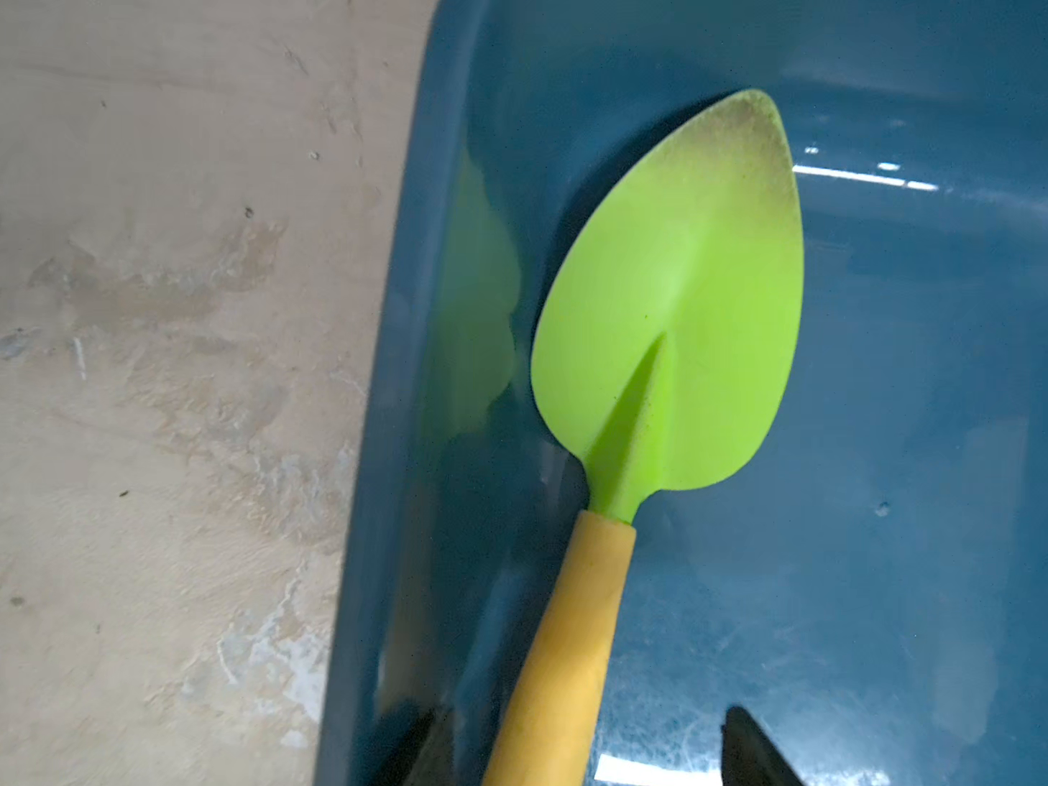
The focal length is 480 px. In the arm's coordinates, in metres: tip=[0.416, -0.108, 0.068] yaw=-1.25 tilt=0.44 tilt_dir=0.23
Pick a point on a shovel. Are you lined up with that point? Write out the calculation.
Shovel: at (667, 333)
Going straight down, the gripper lands at: (591, 640)
Offset right in the image ≈ 0.021 m
Offset up in the image ≈ 0.070 m
Image right, in the arm's axes = (cos(yaw), sin(yaw)) = (cos(-1.25), sin(-1.25)) = (0.315, -0.949)
Image up, in the arm's axes = (-sin(yaw), cos(yaw)) = (0.949, 0.315)
Move = offset right × image right + offset up × image up = 0.021 × (0.315, -0.949) + 0.070 × (0.949, 0.315) = (0.073, 0.002) m
Target = tip + move = (0.416, -0.108) + (0.073, 0.002) = (0.489, -0.106) m
Length of the move = √(0.073² + 0.002²) = 0.073 m
Lined up (within 0.02 m)? 0.073 ≥ 0.02, so no
